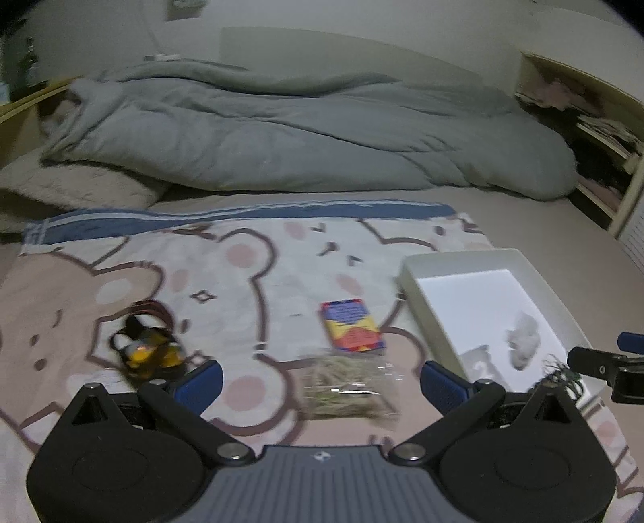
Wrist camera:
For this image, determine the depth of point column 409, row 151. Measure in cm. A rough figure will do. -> 70 cm
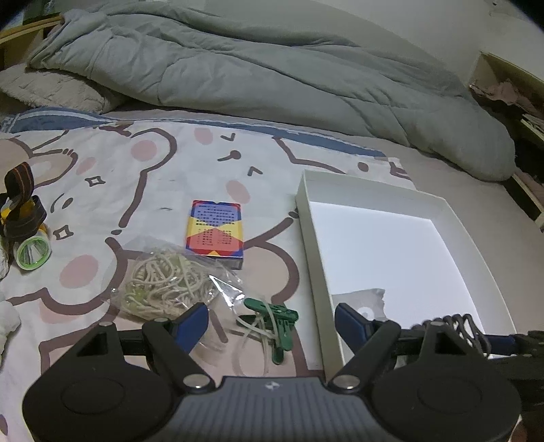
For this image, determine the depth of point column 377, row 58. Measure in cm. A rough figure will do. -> 70 cm
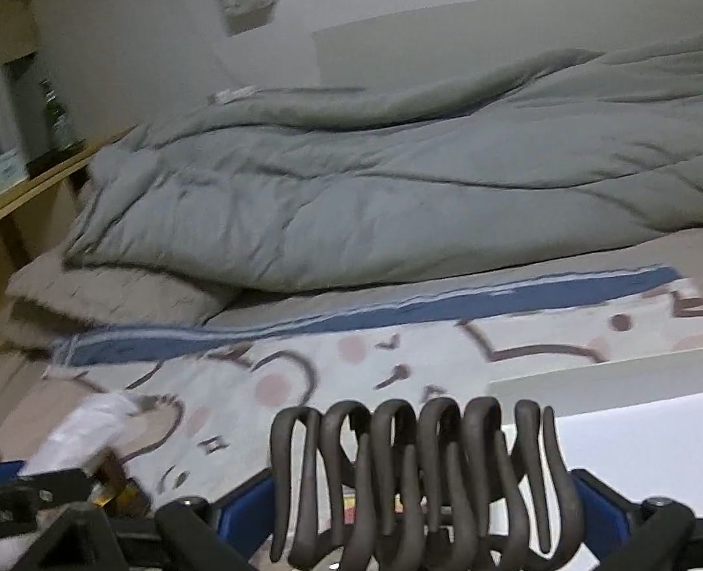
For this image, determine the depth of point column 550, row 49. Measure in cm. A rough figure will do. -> 95 cm
